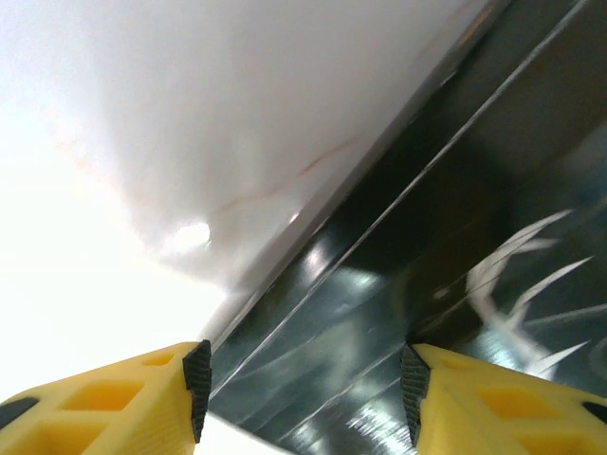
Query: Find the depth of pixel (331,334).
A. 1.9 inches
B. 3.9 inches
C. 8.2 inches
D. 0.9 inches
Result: B
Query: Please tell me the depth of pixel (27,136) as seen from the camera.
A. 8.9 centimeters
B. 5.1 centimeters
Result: A
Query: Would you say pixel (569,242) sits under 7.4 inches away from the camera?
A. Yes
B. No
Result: A
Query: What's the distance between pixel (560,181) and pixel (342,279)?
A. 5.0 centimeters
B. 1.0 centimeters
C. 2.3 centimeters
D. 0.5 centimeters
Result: A
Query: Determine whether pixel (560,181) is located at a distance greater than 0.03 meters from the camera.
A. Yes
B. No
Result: A
